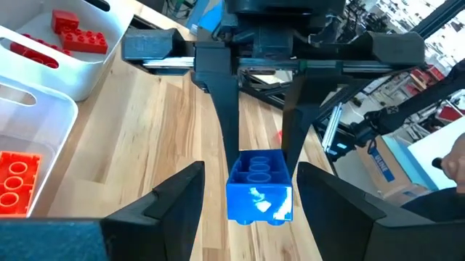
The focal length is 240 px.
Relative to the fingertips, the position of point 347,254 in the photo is lower.
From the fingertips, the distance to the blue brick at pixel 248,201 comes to 1.9 cm.
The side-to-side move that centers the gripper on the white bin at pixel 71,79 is 21.9 cm to the left.
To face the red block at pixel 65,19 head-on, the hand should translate 28.2 cm to the left and 10.0 cm up.
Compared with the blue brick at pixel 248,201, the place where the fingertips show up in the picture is higher.
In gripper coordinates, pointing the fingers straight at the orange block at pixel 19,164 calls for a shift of 22.2 cm to the left and 5.3 cm down.
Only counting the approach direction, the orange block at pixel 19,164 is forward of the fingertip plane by 10.8 cm.
